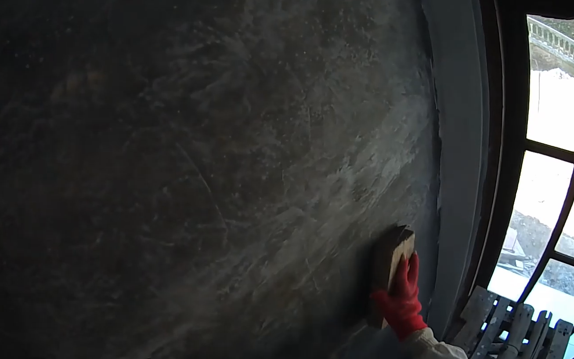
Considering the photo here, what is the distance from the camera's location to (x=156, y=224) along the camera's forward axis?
23.0cm

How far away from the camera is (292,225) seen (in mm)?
337

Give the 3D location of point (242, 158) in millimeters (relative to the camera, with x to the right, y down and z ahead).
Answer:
(-45, -22, 272)

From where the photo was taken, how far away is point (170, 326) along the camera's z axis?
0.850ft

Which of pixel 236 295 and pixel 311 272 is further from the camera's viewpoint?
pixel 311 272

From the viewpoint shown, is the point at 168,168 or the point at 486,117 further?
the point at 486,117

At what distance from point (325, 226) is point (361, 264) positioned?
0.153 m

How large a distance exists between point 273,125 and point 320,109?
0.071 meters

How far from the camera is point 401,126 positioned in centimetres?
43.9

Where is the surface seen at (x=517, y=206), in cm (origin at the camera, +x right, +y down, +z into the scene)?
(259.5, 31.7, 221.8)

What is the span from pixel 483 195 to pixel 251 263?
0.630 metres

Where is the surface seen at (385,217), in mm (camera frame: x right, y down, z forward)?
(181, 70, 474)

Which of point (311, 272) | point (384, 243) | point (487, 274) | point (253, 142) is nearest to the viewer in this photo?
point (253, 142)

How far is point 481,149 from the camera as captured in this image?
1.690 ft

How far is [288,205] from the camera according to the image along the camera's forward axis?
32.3 cm

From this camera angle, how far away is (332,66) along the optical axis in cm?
31.0

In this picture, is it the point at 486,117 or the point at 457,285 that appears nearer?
the point at 486,117

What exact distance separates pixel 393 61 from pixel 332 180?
8.79 inches

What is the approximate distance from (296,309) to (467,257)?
67.6cm

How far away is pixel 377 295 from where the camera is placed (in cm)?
46.5

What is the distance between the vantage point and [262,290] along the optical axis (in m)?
0.333

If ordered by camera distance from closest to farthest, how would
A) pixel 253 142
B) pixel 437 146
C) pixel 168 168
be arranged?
pixel 168 168 < pixel 253 142 < pixel 437 146

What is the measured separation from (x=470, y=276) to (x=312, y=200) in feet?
2.692
